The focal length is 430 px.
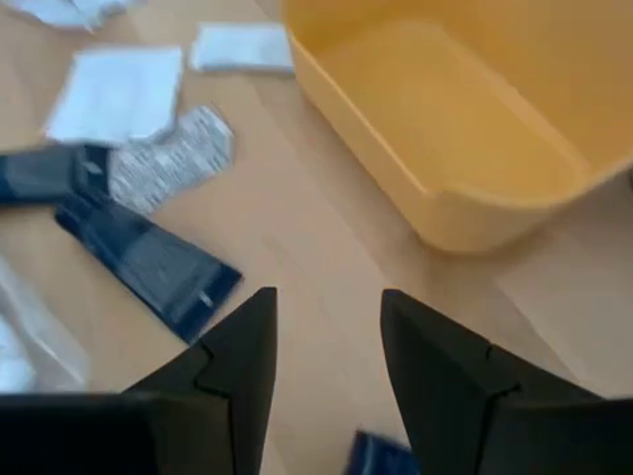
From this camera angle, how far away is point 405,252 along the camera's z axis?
0.241 m

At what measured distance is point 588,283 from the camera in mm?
234

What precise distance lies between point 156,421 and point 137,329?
0.664 feet

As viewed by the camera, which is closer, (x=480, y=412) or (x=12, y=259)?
(x=480, y=412)

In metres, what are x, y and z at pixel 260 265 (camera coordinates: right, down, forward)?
(-0.031, 0.016, 0.236)

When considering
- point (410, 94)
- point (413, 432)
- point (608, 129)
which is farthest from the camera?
point (410, 94)

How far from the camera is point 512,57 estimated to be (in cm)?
28.0

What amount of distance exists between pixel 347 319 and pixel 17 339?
0.517 ft

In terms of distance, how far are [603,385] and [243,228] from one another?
0.197m

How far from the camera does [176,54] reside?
0.310 m

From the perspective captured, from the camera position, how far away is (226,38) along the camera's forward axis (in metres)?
0.317

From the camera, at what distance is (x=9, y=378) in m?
0.181

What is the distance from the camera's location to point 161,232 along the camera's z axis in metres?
0.226

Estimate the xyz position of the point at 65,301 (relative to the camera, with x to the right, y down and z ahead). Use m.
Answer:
(-0.135, 0.034, 0.223)

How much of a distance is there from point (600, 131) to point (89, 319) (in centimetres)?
30.0

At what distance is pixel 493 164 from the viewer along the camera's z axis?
0.265m

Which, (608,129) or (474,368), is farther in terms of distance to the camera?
(608,129)

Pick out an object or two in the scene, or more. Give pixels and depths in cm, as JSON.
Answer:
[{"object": "black-and-white sachet", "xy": [170, 156], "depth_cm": 26.7}]
